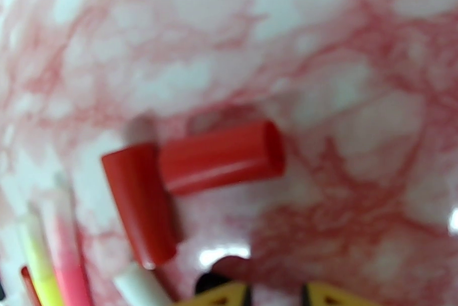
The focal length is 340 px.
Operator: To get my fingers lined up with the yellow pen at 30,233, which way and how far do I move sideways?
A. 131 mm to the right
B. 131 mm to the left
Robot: B
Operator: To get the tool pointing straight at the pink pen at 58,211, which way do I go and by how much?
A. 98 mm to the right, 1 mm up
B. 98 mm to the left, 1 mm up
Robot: B
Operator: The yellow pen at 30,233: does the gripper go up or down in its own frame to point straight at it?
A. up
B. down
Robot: B
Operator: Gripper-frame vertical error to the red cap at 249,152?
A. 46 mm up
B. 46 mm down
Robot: A
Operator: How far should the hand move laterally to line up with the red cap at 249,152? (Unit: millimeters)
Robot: 9 mm to the left.
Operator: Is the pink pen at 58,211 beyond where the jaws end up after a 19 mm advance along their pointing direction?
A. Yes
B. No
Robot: A
